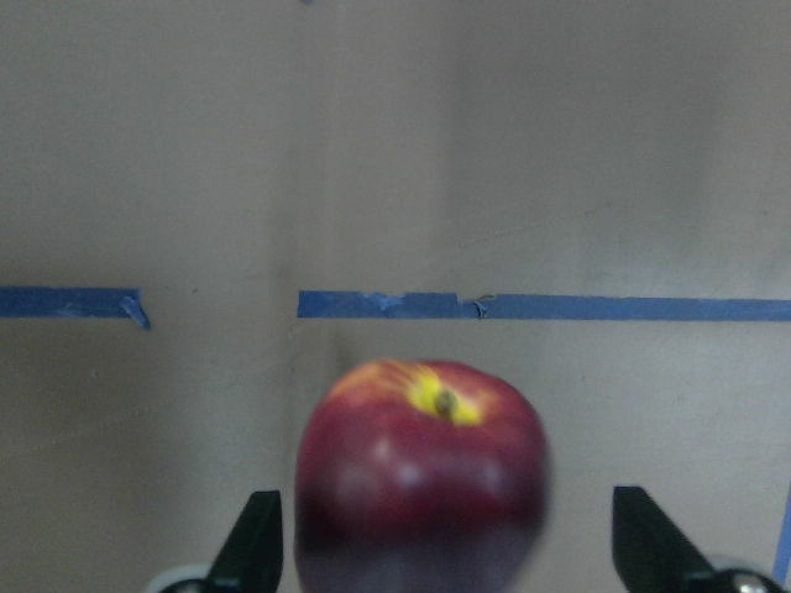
Moving straight along its axis, the tool tip reaches the level of the red apple after 0.031 m.
The left/right gap between the gripper fingers and the red apple measures 0.004 m left.
